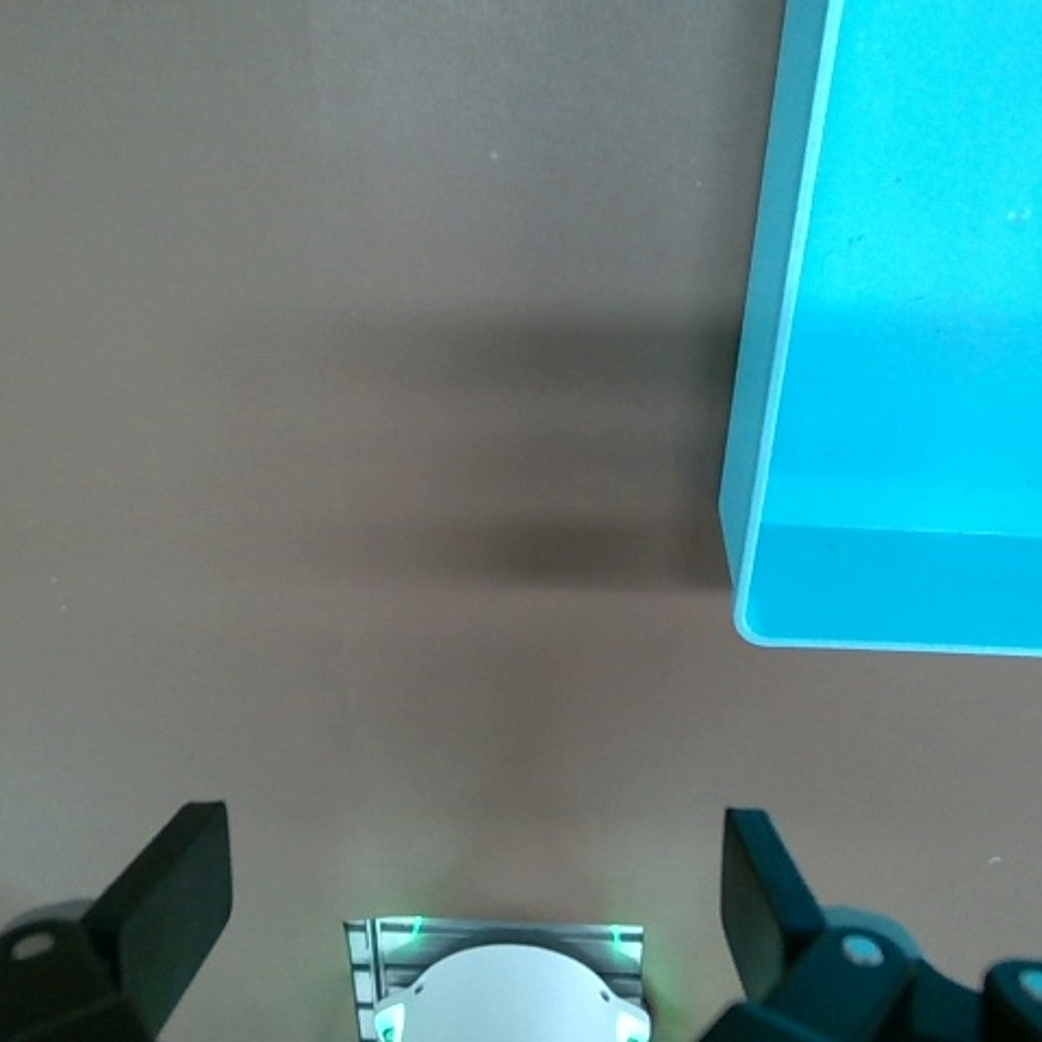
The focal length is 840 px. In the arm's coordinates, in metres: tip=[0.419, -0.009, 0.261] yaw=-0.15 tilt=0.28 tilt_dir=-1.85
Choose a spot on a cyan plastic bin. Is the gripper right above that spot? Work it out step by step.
Cyan plastic bin: at (980, 435)
Going straight down, the gripper lands at: (530, 437)
Error right in the picture ≈ 0.216 m
Error up in the picture ≈ 0.002 m
Picture right, in the arm's axes = (cos(yaw), sin(yaw)) = (cos(-0.15), sin(-0.15)) = (0.989, -0.149)
Picture up, in the arm's axes = (-sin(yaw), cos(yaw)) = (0.149, 0.989)
Move = error right * picture right + error up * picture up = 0.216 * (0.989, -0.149) + 0.002 * (0.149, 0.989) = (0.214, -0.030) m
Target = tip + move = (0.419, -0.009) + (0.214, -0.030) = (0.633, -0.039) m
Distance to move = sqrt(0.214^2 + (-0.030)^2) = 0.216 m
Lined up (within 0.02 m)? 0.216 >= 0.02, so no
